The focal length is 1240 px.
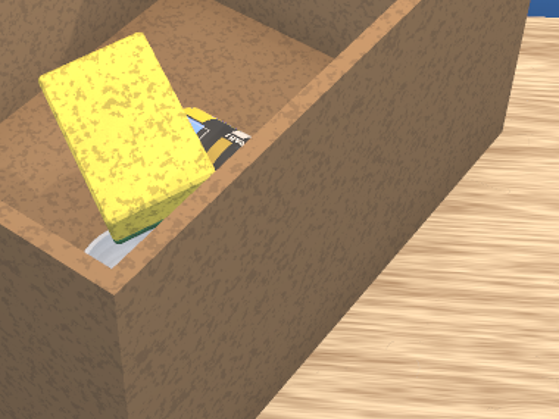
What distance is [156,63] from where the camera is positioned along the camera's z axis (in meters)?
0.75

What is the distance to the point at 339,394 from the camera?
741mm

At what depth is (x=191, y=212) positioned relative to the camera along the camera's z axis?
0.54m

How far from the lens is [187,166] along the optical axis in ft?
2.39

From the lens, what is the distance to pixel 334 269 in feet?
2.38

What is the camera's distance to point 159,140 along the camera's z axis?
73.5 centimetres

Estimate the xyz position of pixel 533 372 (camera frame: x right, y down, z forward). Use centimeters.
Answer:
(15.3, 9.8, 75.6)

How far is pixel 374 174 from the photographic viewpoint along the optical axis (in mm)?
707

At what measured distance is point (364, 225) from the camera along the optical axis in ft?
2.40

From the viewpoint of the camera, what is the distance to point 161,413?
608mm
